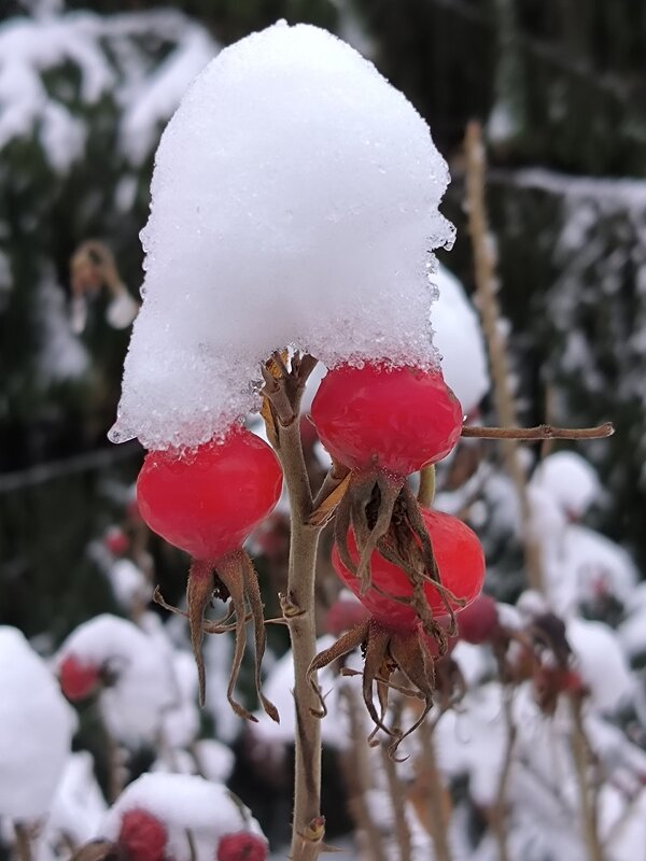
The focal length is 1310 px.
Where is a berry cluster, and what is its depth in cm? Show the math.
Location: (366, 527)
Edge pixels: (140, 498), (479, 544)
Apparent size = √((479 − 140)² + (544 − 498)²) = 342 px
Actual size ≈ 5.2 cm
Distance from the camera = focal length × actual size / apparent size = 1310 × 5.2 / 342 = 19.9 cm
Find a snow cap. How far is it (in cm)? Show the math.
Location: (279, 231)
Edge pixels: (172, 445), (366, 60)
Apparent size = √((366 − 172)² + (445 − 60)²) = 431 px
Actual size ≈ 6.4 cm
Distance from the camera = focal length × actual size / apparent size = 1310 × 6.4 / 431 = 19.5 cm
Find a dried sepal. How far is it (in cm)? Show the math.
Location: (237, 615)
Edge pixels: (213, 563), (252, 720)
Apparent size = √((252 − 213)² + (720 − 563)²) = 162 px
Actual size ≈ 2.5 cm
Distance from the camera = focal length × actual size / apparent size = 1310 × 2.5 / 162 = 20.2 cm
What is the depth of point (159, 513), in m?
0.201
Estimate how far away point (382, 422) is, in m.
0.190
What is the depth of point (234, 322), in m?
0.190
